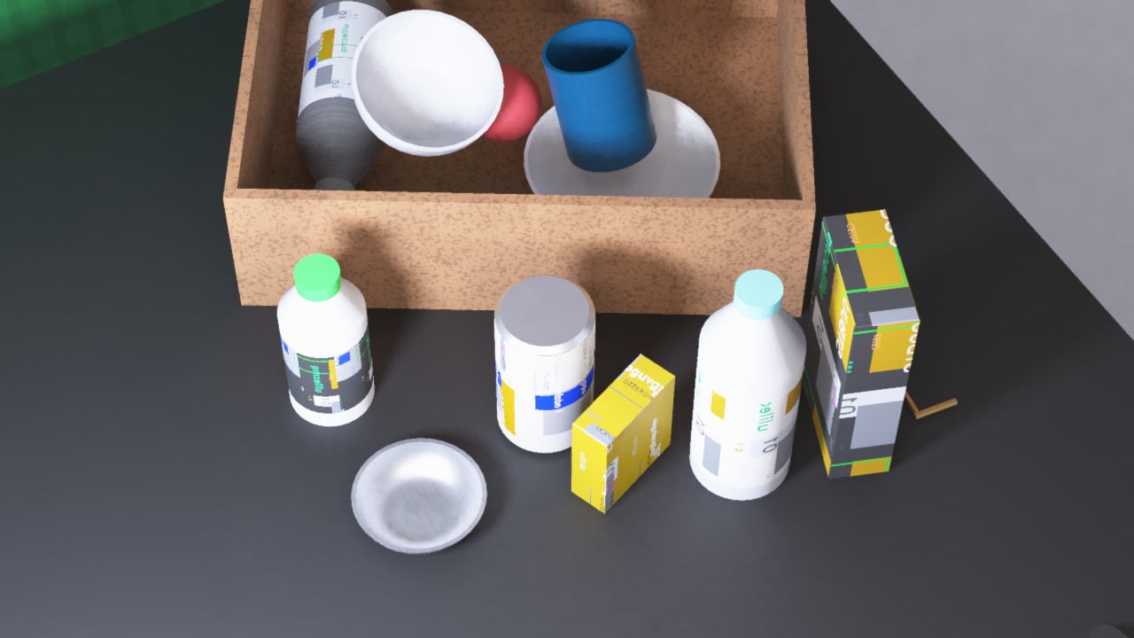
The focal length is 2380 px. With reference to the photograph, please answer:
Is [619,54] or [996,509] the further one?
[619,54]

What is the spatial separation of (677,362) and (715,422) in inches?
5.32

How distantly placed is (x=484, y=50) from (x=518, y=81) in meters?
0.04

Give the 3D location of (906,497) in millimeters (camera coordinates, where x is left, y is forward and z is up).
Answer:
(-230, 1610, -121)

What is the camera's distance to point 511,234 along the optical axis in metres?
1.63

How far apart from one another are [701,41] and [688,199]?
0.930 ft

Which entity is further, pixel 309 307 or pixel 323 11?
pixel 323 11

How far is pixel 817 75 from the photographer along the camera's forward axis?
72.44 inches

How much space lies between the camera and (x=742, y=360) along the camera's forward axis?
149.5 centimetres

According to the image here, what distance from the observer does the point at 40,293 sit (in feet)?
5.61

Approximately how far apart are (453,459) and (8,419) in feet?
1.02

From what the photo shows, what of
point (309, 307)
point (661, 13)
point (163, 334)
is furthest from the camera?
point (661, 13)

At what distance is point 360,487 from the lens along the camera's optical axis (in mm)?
1589

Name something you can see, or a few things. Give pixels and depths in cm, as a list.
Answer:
- bowl [426, 82]: 174.2 cm
- can [543, 361]: 153.8 cm

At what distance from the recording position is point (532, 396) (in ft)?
5.16

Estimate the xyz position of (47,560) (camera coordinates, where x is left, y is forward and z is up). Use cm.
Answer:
(34.4, 157.7, -16.0)

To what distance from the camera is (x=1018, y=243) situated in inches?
68.58

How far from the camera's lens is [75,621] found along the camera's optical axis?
154.9 cm
